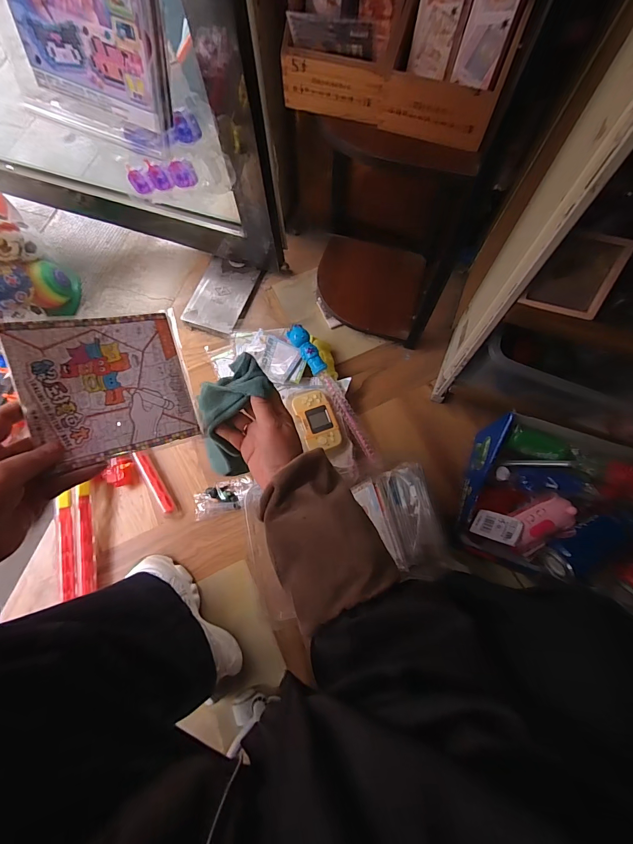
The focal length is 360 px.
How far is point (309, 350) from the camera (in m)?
0.727
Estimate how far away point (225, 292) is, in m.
0.865
